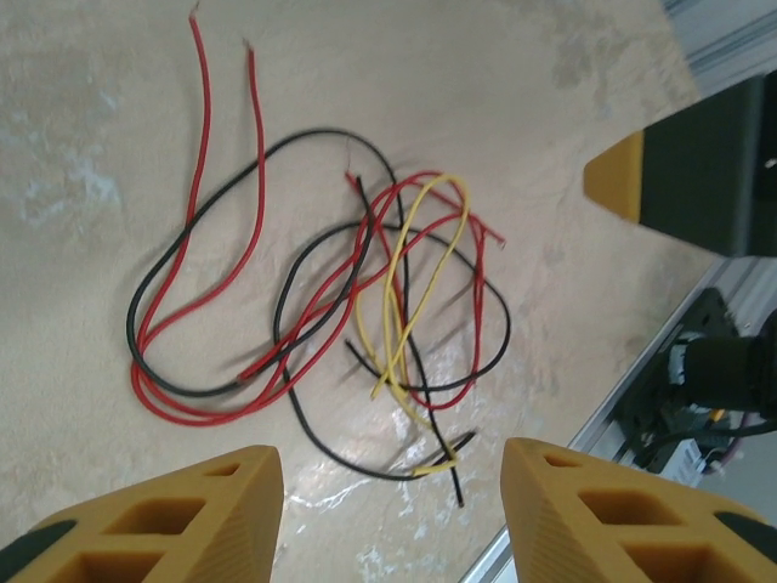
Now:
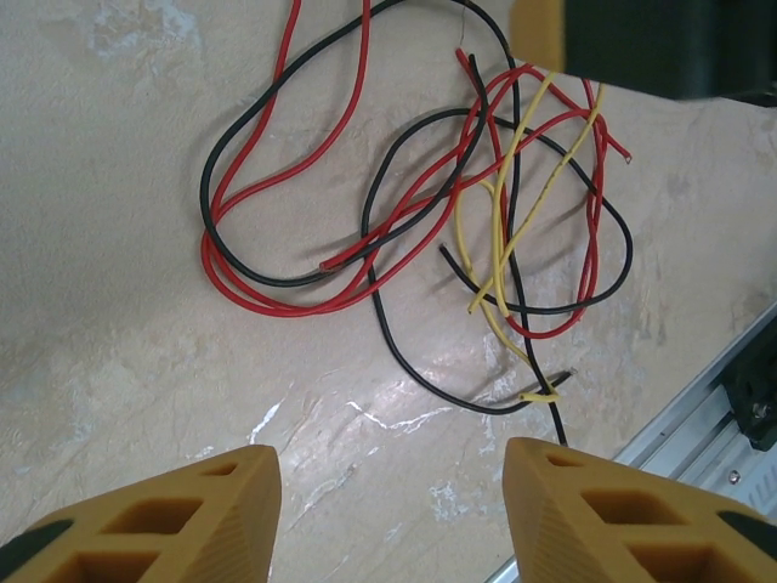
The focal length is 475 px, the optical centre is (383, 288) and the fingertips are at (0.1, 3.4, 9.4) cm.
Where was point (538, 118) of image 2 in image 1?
[424, 219]
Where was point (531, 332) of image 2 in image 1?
[433, 405]
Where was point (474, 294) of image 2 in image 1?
[377, 379]
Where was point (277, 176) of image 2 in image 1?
[195, 303]
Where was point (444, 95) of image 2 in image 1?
[337, 212]
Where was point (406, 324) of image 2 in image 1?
[321, 412]
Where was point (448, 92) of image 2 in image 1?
[341, 209]
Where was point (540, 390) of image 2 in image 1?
[444, 456]
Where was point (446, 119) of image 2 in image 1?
[341, 232]
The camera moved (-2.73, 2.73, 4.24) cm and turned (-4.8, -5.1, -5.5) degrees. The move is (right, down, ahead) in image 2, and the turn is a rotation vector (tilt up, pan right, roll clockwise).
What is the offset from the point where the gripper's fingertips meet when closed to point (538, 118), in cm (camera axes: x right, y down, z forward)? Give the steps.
In image 1: (424, 219)
Lens distortion: small
Corrected for the turn = (424, 219) rotated by (4.8, 5.1, 5.5) degrees = (477, 183)
Shift in y = 183 − 118 = 65 px
Pixels from centre = 183 − 288 = -105 px
Depth = (focal length × move down − pixels from centre × move ahead) / shift = (475 × 2.73 − (-105) × 4.24) / 65 = (1296.75 − (-445.2)) / 65 = 1741.95 / 65 = 26.8 cm
Right of the camera = (x − centre x) × depth / focal length = (538 − 383) × 26.8 / 475 = 8.7 cm
Down from the camera = (y − centre y) × depth / focal length = (118 − 288) × 26.8 / 475 = -9.6 cm
Offset = (right, down, depth) − fingertips = (8.7, -9.6, 26.8) − (0.1, 3.4, 9.4) = (8.6, -13.0, 17.4) cm
Between the fingers? no
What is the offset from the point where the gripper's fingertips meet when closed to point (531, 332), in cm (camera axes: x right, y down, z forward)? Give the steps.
In image 1: (433, 405)
Lens distortion: small
Corrected for the turn = (433, 405) rotated by (4.8, 5.1, 5.5) degrees = (465, 371)
Shift in x = 465 − 531 = -66 px
Pixels from centre = 465 − 383 = 82 px
Depth = (focal length × move right − pixels from centre × move ahead) / shift = (475 × (-2.73) − 82 × 4.24) / (-66) = (-1296.75 − 347.68) / (-66) = -1644.43 / (-66) = 24.9 cm
Right of the camera = (x − centre x) × depth / focal length = (531 − 383) × 24.9 / 475 = 7.8 cm
Down from the camera = (y − centre y) × depth / focal length = (332 − 288) × 24.9 / 475 = 2.3 cm
Offset = (right, down, depth) − fingertips = (7.8, 2.3, 24.9) − (0.1, 3.4, 9.4) = (7.7, -1.1, 15.5) cm
Between the fingers? no
